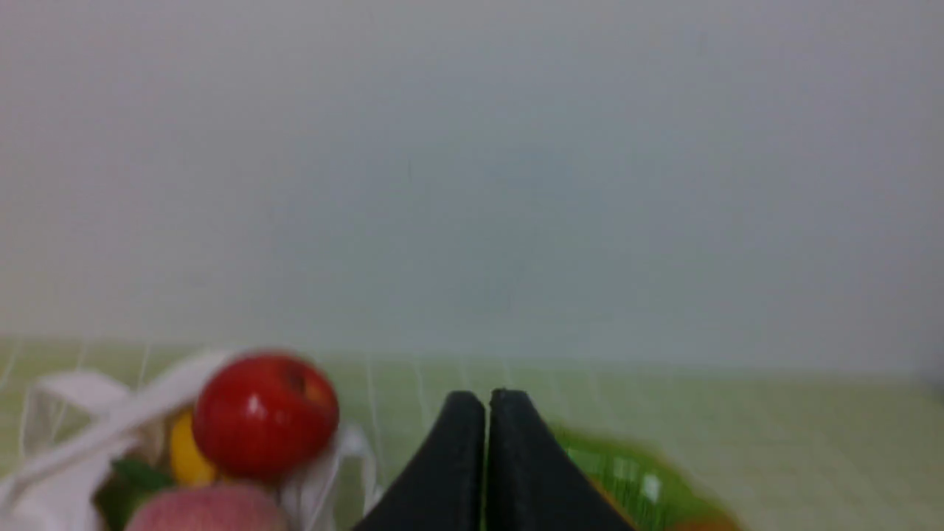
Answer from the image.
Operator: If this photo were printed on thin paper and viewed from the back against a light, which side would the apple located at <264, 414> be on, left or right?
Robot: Right.
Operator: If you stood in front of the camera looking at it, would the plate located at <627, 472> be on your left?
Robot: Yes.
